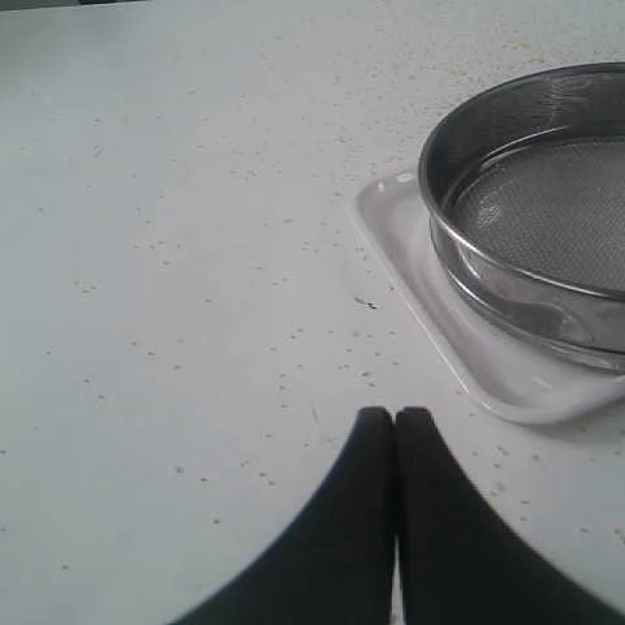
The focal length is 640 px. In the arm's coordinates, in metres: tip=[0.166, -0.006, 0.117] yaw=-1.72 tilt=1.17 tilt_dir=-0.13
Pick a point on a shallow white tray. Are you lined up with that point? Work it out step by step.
Shallow white tray: pixel (490, 369)
Where the gripper would land if it went straight down: below the image
Error right in the image ≈ 0.043 m
Error up in the image ≈ 0.121 m
Image right, in the arm's axes = (cos(yaw), sin(yaw)) = (cos(-1.72), sin(-1.72)) = (-0.149, -0.989)
Image up, in the arm's axes = (-sin(yaw), cos(yaw)) = (0.989, -0.149)
Move = error right · image right + error up · image up = 0.043 · (-0.149, -0.989) + 0.121 · (0.989, -0.149) = (0.113, -0.061) m
Target = tip + move = (0.166, -0.006) + (0.113, -0.061) = (0.279, -0.067) m
Distance to move = √(0.113² + (-0.061)²) = 0.128 m
Lined up (within 0.02 m)? 0.128 ≥ 0.02, so no
